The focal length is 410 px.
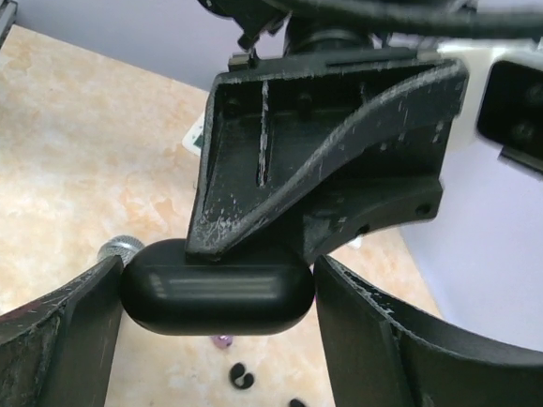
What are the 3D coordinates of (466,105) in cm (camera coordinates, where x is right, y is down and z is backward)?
(8.8, -4.4, -19.3)

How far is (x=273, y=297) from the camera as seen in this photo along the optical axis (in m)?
0.129

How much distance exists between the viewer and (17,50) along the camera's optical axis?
1.852 ft

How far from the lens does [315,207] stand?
0.619ft

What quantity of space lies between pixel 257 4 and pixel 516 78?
0.133m

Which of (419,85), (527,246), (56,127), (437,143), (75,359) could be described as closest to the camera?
(75,359)

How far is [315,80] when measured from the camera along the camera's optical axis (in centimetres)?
16.6

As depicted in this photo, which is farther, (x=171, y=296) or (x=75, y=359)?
(x=171, y=296)

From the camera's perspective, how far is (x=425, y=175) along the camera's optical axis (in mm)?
202

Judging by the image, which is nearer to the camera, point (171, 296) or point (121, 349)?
point (171, 296)

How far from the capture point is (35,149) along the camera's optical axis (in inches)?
18.21

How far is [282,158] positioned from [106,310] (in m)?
0.083

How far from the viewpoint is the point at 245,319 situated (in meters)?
0.129

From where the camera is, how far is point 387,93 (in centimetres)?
15.4

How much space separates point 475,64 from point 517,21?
2.3 cm

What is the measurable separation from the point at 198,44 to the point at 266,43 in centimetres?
13.5

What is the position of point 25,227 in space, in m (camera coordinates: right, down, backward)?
(-0.252, 0.024, -0.391)

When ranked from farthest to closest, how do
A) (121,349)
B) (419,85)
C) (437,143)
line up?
(121,349), (437,143), (419,85)

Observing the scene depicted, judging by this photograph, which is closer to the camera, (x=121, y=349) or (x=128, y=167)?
(x=121, y=349)

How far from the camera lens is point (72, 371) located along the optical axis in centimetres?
9.2

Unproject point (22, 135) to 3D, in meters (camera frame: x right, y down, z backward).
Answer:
(-0.303, -0.083, -0.466)

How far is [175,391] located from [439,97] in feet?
1.093

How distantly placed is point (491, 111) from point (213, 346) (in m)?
0.335
